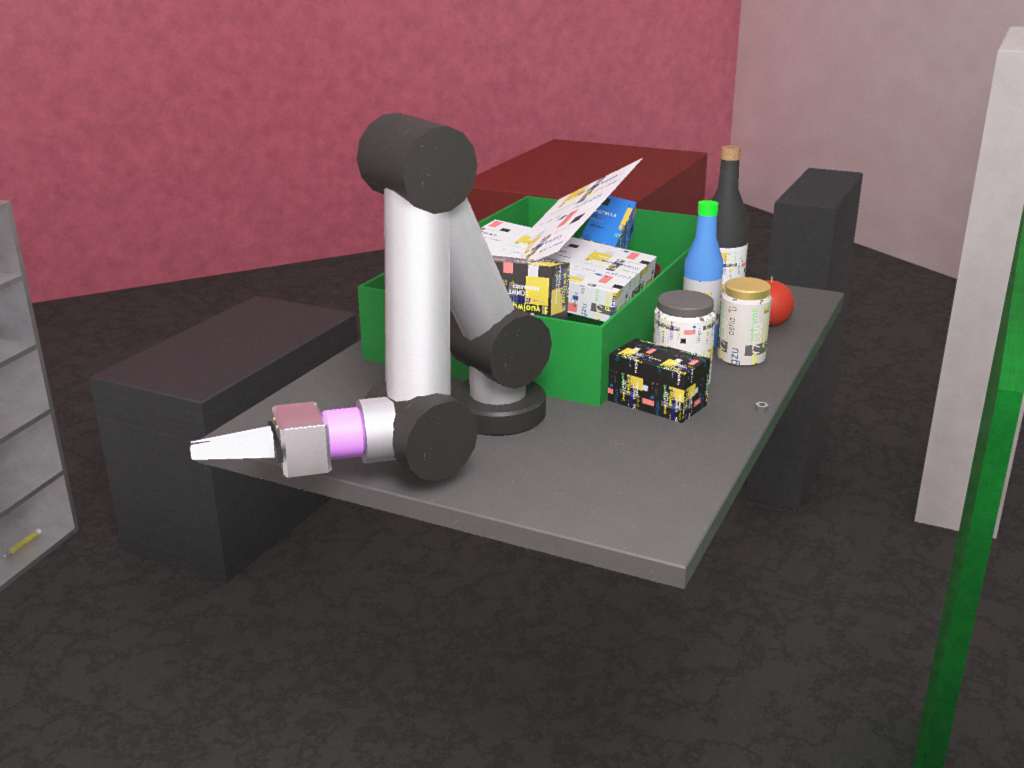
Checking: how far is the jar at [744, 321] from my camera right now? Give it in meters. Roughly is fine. about 1.6 m
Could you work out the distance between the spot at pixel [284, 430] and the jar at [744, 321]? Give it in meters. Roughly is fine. about 0.7 m
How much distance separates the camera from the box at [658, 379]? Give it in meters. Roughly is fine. about 1.4 m
